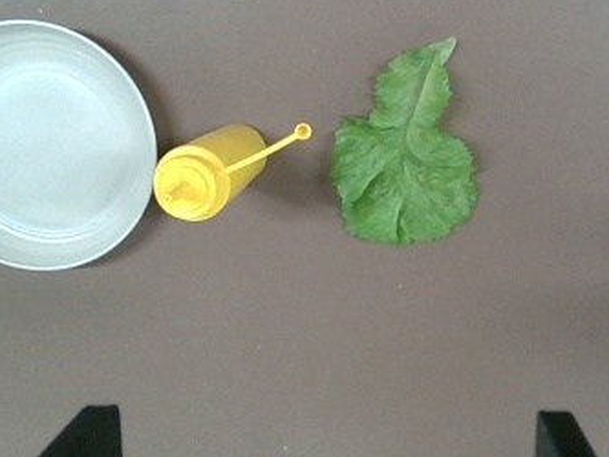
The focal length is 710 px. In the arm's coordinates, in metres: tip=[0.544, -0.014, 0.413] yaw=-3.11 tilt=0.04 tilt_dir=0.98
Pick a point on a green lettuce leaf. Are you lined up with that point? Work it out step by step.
Green lettuce leaf: at (403, 174)
Where the gripper would land: (374, 170)
Offset right in the picture ≈ 0.022 m
Offset up in the picture ≈ -0.005 m
Picture right, in the arm's axes = (cos(yaw), sin(yaw)) = (cos(-3.11), sin(-3.11)) = (-1.000, -0.032)
Picture up, in the arm's axes = (-sin(yaw), cos(yaw)) = (0.032, -1.000)
Move = offset right × picture right + offset up × picture up = 0.022 × (-1.000, -0.032) + (-0.005) × (0.032, -1.000) = (-0.022, 0.004) m
Target = tip + move = (0.544, -0.014) + (-0.022, 0.004) = (0.522, -0.010) m
Length of the move = √((-0.022)² + 0.004²) = 0.022 m
Lined up (within 0.02 m)? 0.022 ≥ 0.02, so no
